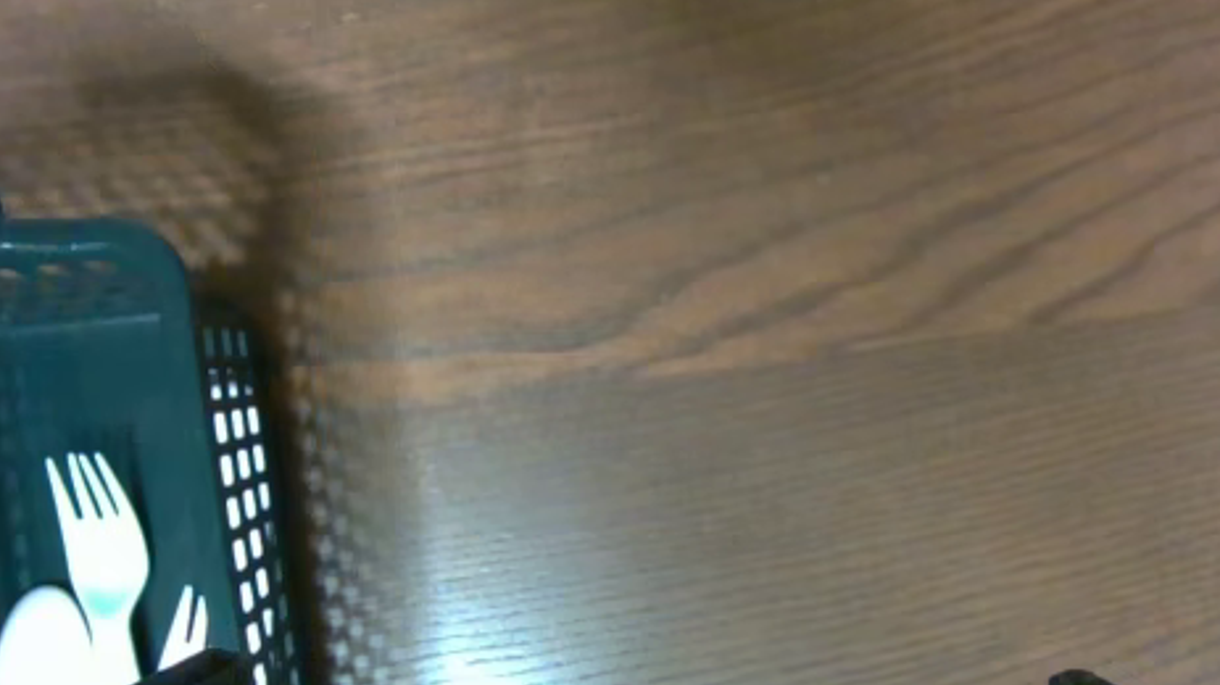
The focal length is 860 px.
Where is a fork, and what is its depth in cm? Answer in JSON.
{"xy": [106, 551], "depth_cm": 28.3}
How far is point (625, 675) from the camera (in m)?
0.307
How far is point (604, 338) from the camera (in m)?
0.299
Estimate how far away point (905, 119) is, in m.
0.299
